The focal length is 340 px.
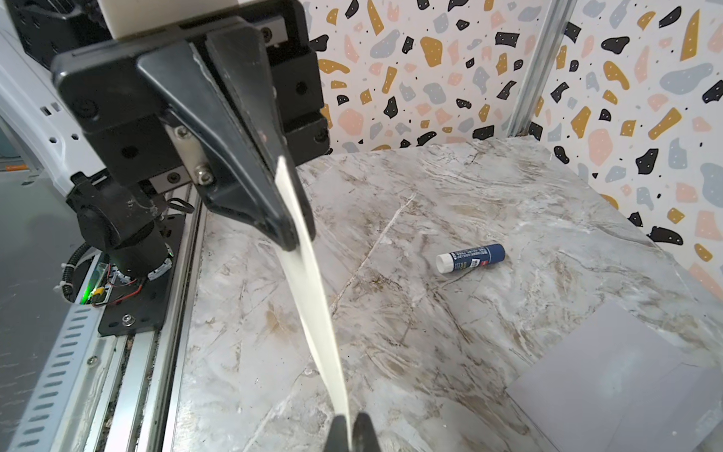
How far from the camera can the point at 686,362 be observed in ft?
1.32

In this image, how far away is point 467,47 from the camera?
71.0cm

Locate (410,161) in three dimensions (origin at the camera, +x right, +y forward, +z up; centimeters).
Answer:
(9.9, 69.6, 12.2)

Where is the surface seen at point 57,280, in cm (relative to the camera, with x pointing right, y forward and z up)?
(-41.0, 43.7, -6.9)

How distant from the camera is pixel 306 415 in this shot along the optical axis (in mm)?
334

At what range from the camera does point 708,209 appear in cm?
50.2

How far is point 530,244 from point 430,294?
0.20 metres

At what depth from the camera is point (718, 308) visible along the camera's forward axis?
46.3 cm

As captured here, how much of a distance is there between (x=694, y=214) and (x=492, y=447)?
47.2 cm

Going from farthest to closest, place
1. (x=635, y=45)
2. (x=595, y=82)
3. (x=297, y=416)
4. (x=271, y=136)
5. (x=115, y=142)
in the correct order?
(x=595, y=82) → (x=635, y=45) → (x=297, y=416) → (x=115, y=142) → (x=271, y=136)

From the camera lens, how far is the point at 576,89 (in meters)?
0.69

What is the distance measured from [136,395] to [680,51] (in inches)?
32.89

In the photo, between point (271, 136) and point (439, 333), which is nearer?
point (271, 136)

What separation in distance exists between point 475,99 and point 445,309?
529 mm

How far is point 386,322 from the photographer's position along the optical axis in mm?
418

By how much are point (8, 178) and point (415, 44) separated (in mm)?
795

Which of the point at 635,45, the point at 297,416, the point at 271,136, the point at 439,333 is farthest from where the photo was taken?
the point at 635,45

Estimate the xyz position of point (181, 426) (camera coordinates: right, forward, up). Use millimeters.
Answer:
(-179, 321, -187)

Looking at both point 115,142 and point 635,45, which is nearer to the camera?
point 115,142

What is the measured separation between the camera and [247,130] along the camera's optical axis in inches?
4.32

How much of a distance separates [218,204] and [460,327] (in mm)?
355

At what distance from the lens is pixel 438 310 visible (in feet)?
1.43

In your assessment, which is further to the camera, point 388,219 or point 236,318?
point 388,219
